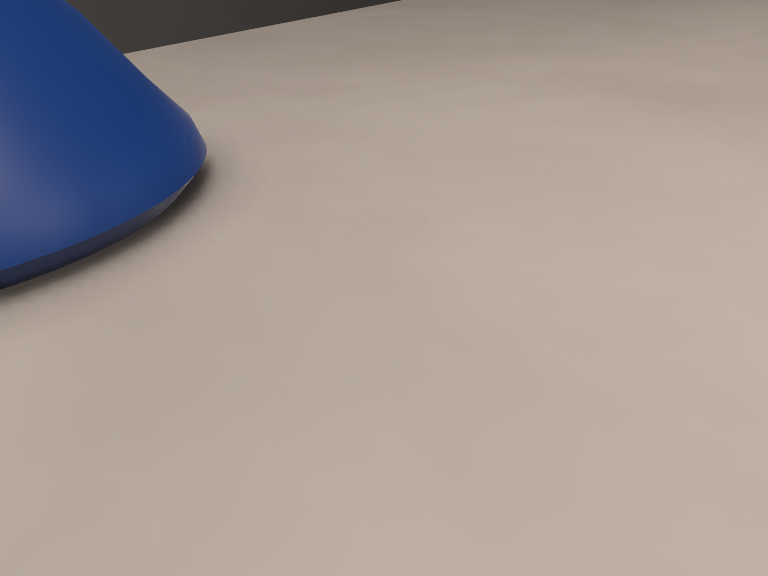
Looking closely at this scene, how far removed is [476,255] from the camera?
259mm

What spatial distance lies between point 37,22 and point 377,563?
0.28 meters

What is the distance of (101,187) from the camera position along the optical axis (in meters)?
0.26

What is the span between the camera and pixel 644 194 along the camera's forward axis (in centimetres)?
31.3

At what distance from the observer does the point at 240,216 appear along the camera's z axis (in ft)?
0.99

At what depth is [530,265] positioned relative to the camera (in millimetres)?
250

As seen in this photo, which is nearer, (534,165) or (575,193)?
(575,193)

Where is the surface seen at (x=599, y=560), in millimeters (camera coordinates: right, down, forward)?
(51, 64, 133)

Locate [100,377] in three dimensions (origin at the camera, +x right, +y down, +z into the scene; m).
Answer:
(-0.097, 0.031, 0.193)

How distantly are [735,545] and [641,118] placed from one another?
37.7 centimetres

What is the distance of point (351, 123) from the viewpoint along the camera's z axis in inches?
17.58

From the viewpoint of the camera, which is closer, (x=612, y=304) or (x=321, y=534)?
(x=321, y=534)

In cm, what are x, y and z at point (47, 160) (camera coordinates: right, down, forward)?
(-14.6, -5.5, 24.5)

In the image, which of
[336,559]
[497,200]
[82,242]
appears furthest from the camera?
[497,200]

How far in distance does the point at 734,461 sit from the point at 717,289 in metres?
0.10

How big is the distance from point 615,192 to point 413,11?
2.947ft

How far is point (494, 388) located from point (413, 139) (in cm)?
26.5

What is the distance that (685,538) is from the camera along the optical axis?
13.7 cm

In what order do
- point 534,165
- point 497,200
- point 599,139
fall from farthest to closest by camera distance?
point 599,139, point 534,165, point 497,200

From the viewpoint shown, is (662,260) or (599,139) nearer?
(662,260)

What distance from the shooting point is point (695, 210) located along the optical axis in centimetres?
29.4

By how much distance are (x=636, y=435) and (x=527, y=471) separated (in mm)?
37

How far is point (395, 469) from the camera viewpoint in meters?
0.16
